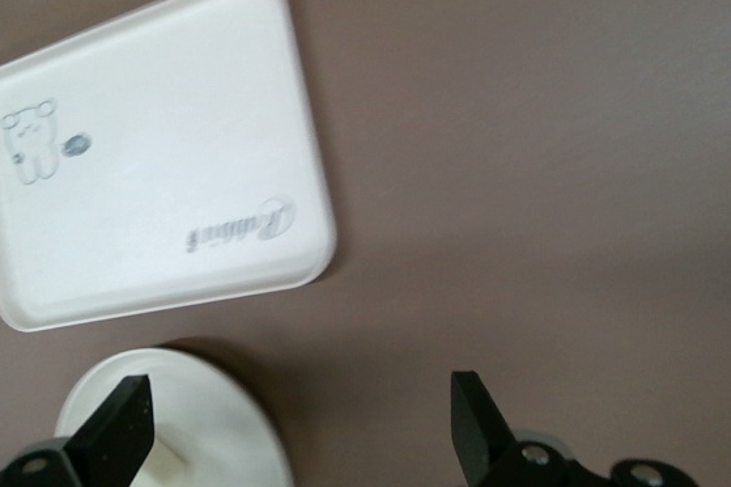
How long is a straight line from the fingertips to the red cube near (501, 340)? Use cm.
This photo doesn't show any red cube.
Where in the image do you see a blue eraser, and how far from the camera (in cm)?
No blue eraser in view, so I can't say.
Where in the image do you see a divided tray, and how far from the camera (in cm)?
I can't answer that: there isn't a divided tray in the photo.
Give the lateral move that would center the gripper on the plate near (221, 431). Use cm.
6.8 centimeters left.
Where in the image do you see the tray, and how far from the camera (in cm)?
(149, 148), 37.4 centimeters
